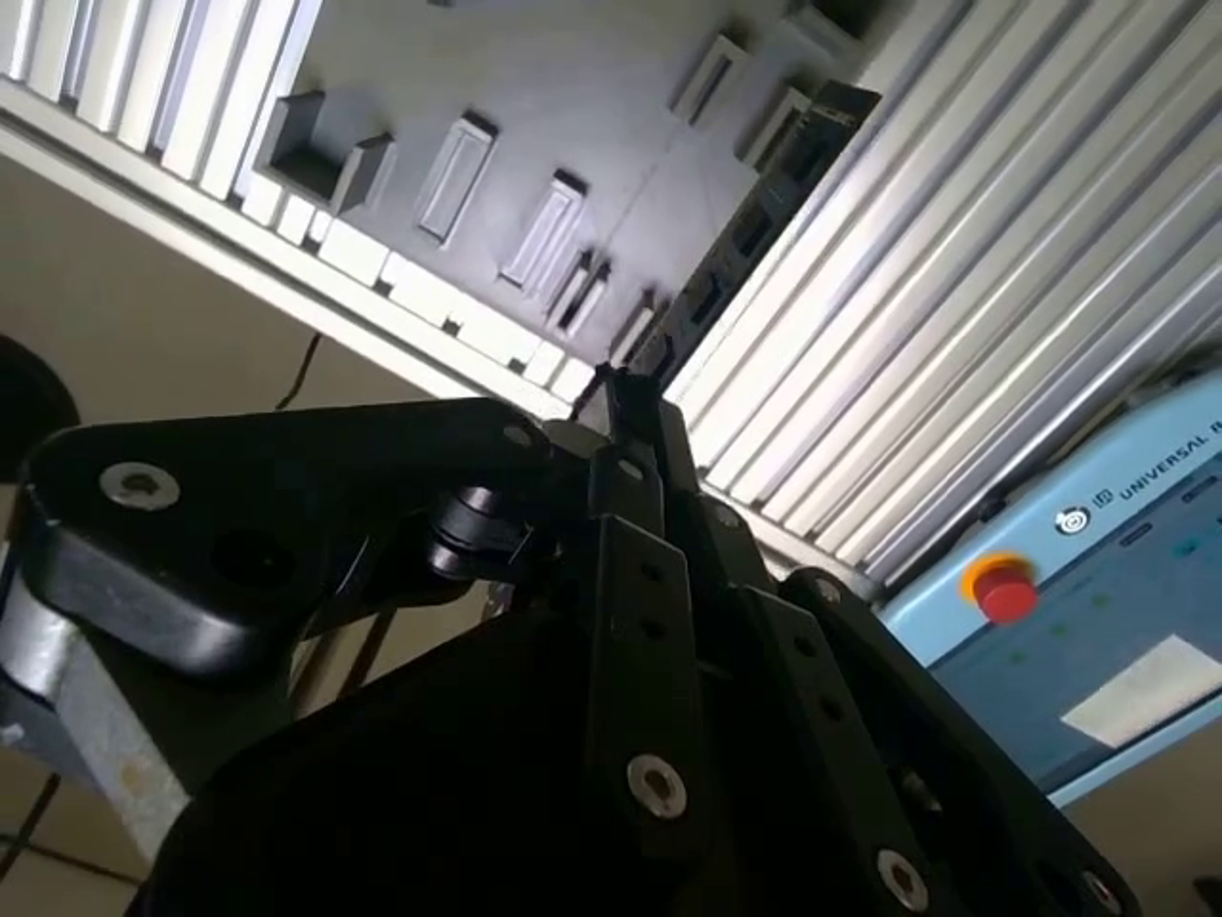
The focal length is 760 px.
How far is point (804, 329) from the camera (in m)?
0.387
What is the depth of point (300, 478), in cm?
8.2
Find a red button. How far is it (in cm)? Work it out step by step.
Position in the image: (1007, 597)
Edges: (993, 568), (1019, 619)
Span in the image = sqrt((1019 - 993)^2 + (619 - 568)^2) = 57 px
True span: about 3.0 cm
Depth = focal length * true span / span in the image = 760 * 3.0 / 57 = 40.0 cm
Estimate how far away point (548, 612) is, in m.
0.090
